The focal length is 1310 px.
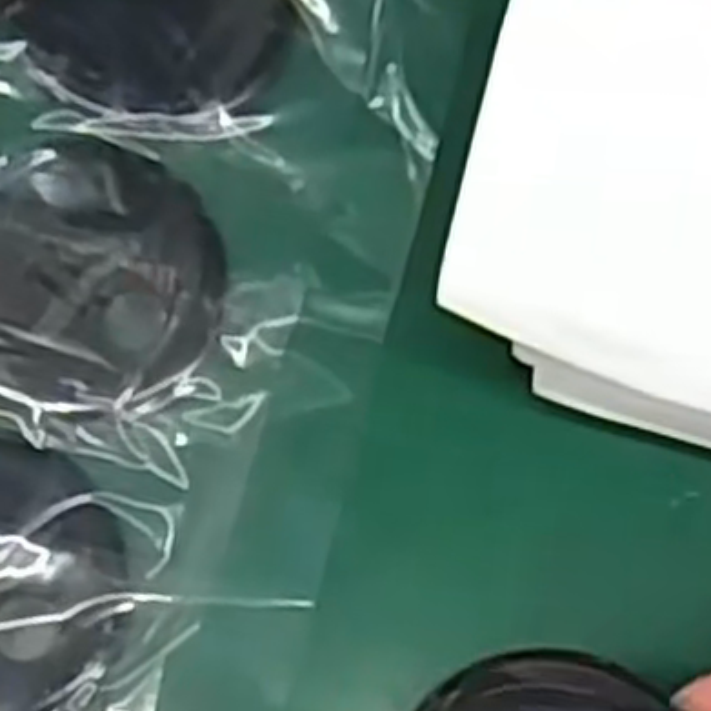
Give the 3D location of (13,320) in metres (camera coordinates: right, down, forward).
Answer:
(-0.086, -0.009, 0.324)

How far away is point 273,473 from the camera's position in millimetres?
325

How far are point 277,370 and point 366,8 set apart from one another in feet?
0.35

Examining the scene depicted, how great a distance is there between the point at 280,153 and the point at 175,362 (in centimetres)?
6.8

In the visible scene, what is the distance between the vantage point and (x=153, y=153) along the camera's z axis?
0.35 metres

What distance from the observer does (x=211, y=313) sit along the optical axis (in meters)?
0.33

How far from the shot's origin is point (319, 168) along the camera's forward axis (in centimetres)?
35.6

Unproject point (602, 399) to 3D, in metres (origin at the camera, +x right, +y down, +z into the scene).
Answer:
(0.062, 0.011, 0.337)

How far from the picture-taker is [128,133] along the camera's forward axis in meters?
0.34

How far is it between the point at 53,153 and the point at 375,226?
0.285 ft

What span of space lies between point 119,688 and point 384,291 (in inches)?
4.86

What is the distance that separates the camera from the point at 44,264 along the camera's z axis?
328mm

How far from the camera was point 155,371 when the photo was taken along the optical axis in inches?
12.81

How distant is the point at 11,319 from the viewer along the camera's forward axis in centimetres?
32.4

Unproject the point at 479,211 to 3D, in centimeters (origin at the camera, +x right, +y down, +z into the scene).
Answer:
(3.1, -3.7, 34.2)

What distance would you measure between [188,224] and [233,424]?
5.5cm

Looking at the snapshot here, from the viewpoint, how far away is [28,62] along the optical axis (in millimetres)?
354

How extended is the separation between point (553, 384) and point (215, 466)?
8.7cm
